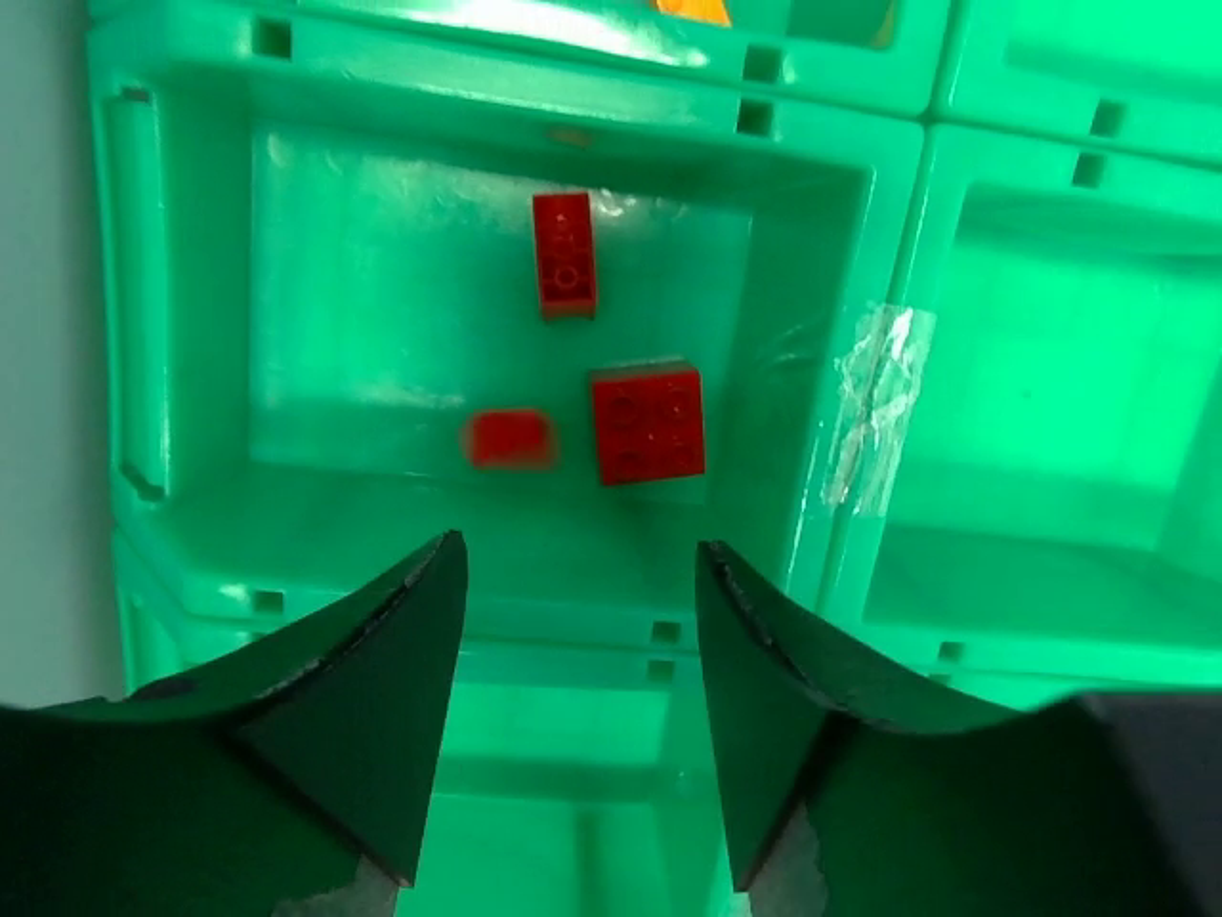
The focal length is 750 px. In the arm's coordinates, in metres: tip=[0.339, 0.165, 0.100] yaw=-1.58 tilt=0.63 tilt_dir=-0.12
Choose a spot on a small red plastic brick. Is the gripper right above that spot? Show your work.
Small red plastic brick: at (646, 405)
Spot straight below the gripper: (570, 448)
Gap right in the picture ≈ 0.022 m
Gap up in the picture ≈ 0.016 m
Picture right, in the arm's axes = (cos(yaw), sin(yaw)) = (cos(-1.58), sin(-1.58)) = (-0.009, -1.000)
Picture up, in the arm's axes = (-sin(yaw), cos(yaw)) = (1.000, -0.009)
Move = gap right × picture right + gap up × picture up = 0.022 × (-0.009, -1.000) + 0.016 × (1.000, -0.009) = (0.016, -0.022) m
Target = tip + move = (0.339, 0.165) + (0.016, -0.022) = (0.355, 0.143) m
Distance to move = √(0.016² + (-0.022)²) = 0.027 m
Lined up (within 0.02 m)? 0.027 ≥ 0.02, so no
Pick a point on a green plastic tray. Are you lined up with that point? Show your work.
Green plastic tray: at (319, 182)
Spot straight below the gripper: (570, 448)
Gap right in the picture ≈ -0.070 m
Gap up in the picture ≈ 0.078 m
Picture right, in the arm's axes = (cos(yaw), sin(yaw)) = (cos(-1.58), sin(-1.58)) = (-0.009, -1.000)
Picture up, in the arm's axes = (-sin(yaw), cos(yaw)) = (1.000, -0.009)
Move = gap right × picture right + gap up × picture up = -0.070 × (-0.009, -1.000) + 0.078 × (1.000, -0.009) = (0.079, 0.069) m
Target = tip + move = (0.339, 0.165) + (0.079, 0.069) = (0.418, 0.234) m
Distance to move = √(0.079² + 0.069²) = 0.105 m
Lined up (within 0.02 m)? 0.105 ≥ 0.02, so no
